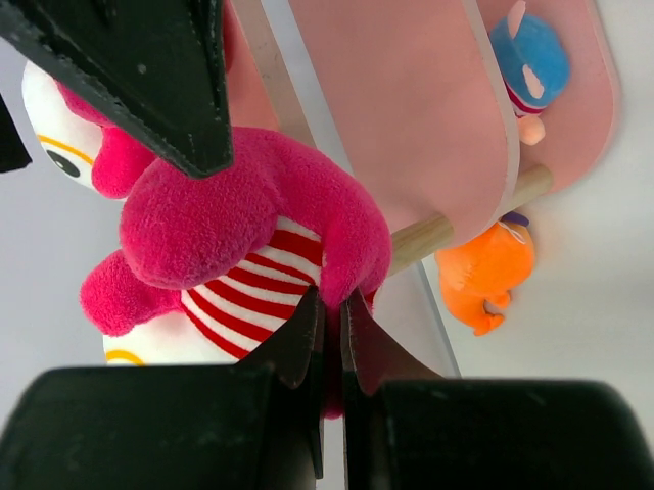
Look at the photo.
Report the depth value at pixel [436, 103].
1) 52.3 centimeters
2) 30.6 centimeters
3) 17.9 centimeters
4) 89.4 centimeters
2
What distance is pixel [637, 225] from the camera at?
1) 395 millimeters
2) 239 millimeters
1
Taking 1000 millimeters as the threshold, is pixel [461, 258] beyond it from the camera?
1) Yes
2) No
2
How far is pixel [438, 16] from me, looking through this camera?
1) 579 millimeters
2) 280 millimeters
2
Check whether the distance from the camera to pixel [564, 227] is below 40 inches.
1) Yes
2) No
1
